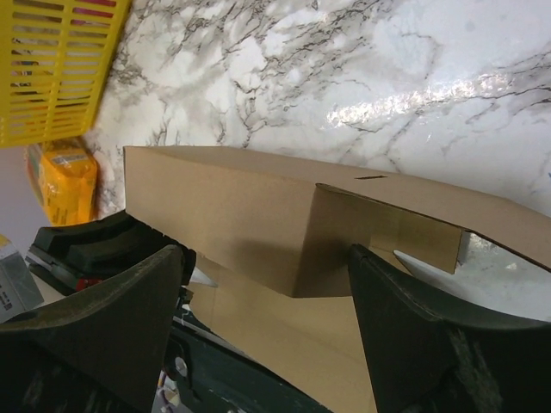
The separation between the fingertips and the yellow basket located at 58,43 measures 0.371 m.
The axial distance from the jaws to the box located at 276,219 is 0.007 m.
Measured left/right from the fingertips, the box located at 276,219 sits 0.006 m right.
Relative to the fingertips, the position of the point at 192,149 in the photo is higher.
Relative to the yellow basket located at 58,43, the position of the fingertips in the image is lower.
